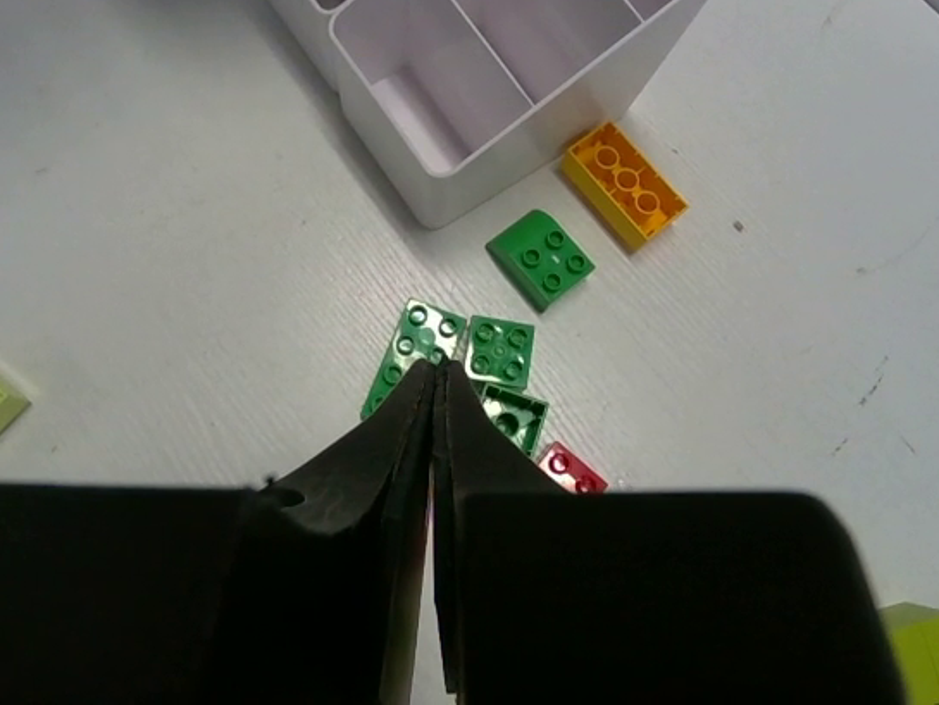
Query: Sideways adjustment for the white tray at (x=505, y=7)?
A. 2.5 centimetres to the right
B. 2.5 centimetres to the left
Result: A
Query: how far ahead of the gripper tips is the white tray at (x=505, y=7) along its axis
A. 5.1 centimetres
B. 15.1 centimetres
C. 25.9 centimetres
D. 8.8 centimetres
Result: C
